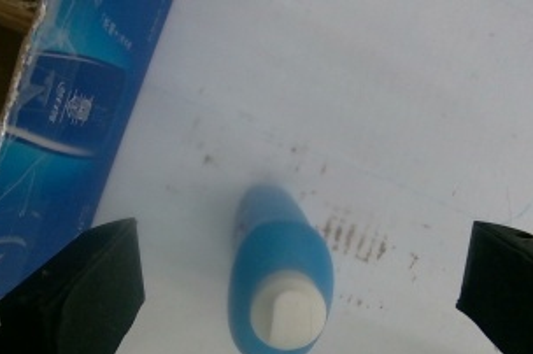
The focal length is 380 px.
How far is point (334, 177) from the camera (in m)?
0.346
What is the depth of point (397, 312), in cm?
37.2
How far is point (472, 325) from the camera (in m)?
0.380
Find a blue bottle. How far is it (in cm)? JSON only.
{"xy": [283, 269], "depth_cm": 16.8}
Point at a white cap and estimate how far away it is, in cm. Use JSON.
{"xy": [290, 309], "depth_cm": 15.7}
